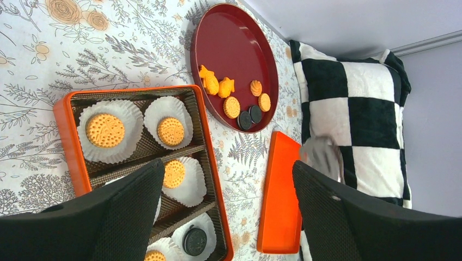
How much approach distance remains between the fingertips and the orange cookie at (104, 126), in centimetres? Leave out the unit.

12.8

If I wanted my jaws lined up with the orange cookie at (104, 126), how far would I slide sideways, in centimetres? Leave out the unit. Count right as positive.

-17.1

